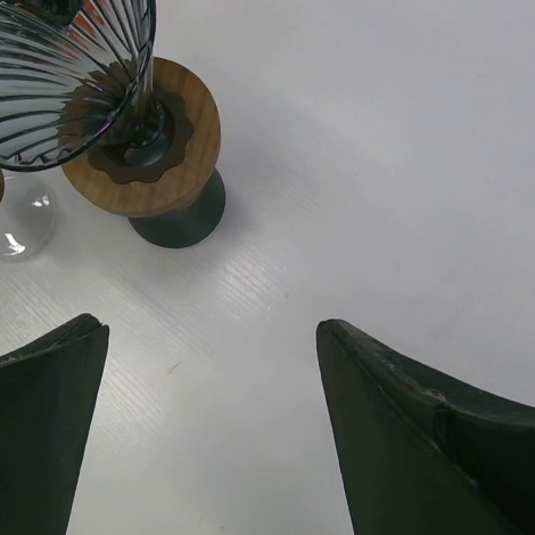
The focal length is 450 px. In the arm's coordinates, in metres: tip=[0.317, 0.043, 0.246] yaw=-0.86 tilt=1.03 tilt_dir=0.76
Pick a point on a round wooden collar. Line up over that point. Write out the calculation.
Round wooden collar: pixel (181, 182)
Spot straight below the gripper: (235, 335)
Offset right in the image ~ -0.027 m
Offset up in the image ~ 0.085 m
Image right, in the arm's axes = (cos(yaw), sin(yaw)) = (cos(-0.86), sin(-0.86)) = (0.652, -0.758)
Image up, in the arm's axes = (-sin(yaw), cos(yaw)) = (0.758, 0.652)
Move = offset right * image right + offset up * image up = -0.027 * (0.652, -0.758) + 0.085 * (0.758, 0.652) = (0.047, 0.076) m
Goal = tip + move = (0.317, 0.043) + (0.047, 0.076) = (0.364, 0.119) m
Distance to move = sqrt(0.047**2 + 0.076**2) = 0.089 m
Already lined up (within 0.02 m)? 0.089 >= 0.02, so no
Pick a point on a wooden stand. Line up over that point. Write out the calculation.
Wooden stand: pixel (173, 207)
Spot straight below the gripper: (235, 335)
Offset right in the image ~ -0.032 m
Offset up in the image ~ 0.072 m
Image right, in the arm's axes = (cos(yaw), sin(yaw)) = (cos(-0.86), sin(-0.86)) = (0.652, -0.758)
Image up, in the arm's axes = (-sin(yaw), cos(yaw)) = (0.758, 0.652)
Move = offset right * image right + offset up * image up = -0.032 * (0.652, -0.758) + 0.072 * (0.758, 0.652) = (0.034, 0.071) m
Goal = tip + move = (0.317, 0.043) + (0.034, 0.071) = (0.351, 0.114) m
Distance to move = sqrt(0.034**2 + 0.071**2) = 0.079 m
Already lined up (within 0.02 m)? 0.079 >= 0.02, so no
